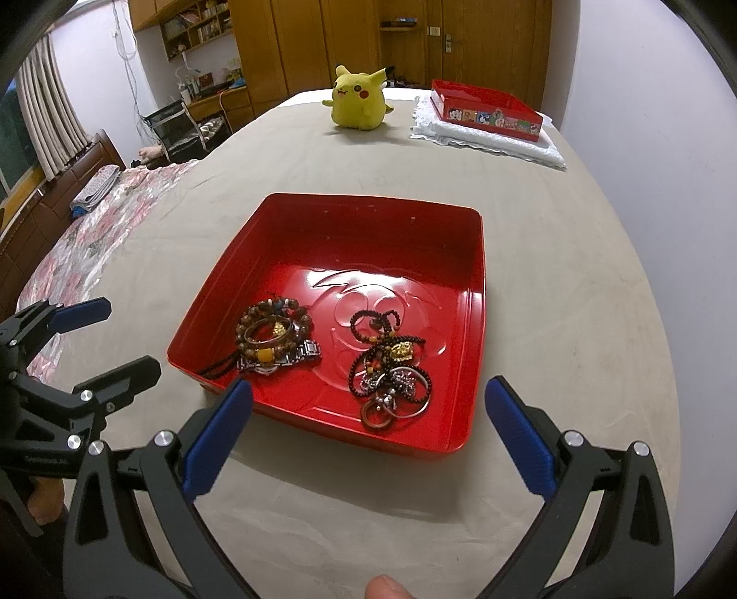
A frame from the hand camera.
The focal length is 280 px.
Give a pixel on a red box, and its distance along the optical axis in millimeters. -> 488,111, 467 mm
